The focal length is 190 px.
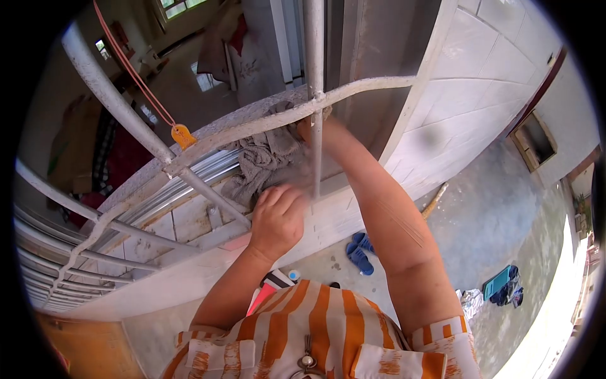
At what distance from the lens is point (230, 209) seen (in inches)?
8.83

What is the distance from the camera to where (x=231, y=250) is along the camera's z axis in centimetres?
40.3

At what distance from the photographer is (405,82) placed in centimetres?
14.6

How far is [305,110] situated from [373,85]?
6.5cm

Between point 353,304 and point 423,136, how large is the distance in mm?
318

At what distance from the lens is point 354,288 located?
1235 mm

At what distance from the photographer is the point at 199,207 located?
333 mm

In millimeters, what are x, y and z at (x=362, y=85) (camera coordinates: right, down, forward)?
(41, -94, 132)

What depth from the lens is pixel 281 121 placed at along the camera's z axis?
0.428 ft

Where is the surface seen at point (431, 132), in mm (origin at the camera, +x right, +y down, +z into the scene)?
(222, -130, 294)

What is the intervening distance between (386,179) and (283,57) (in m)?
0.416

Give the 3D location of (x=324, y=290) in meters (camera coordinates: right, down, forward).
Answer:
(0.025, 0.185, 0.376)

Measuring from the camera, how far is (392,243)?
0.746 ft

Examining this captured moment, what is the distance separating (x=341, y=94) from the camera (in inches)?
5.19

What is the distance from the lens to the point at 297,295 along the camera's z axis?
13.98 inches

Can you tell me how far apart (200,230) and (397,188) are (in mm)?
341
